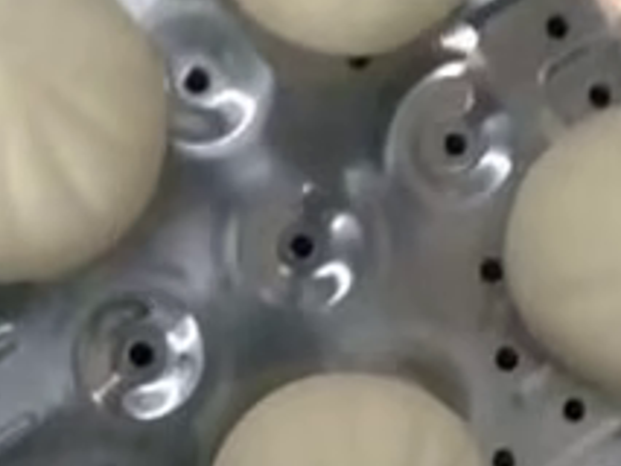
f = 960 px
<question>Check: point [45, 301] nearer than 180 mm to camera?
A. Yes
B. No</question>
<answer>B. No</answer>
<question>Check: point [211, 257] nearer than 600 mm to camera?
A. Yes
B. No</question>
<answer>A. Yes</answer>
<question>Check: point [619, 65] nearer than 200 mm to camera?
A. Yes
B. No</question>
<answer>B. No</answer>
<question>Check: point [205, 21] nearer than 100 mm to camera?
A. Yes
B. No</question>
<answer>B. No</answer>
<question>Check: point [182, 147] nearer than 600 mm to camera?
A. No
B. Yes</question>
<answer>B. Yes</answer>
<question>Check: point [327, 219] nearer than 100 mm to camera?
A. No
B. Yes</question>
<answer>A. No</answer>
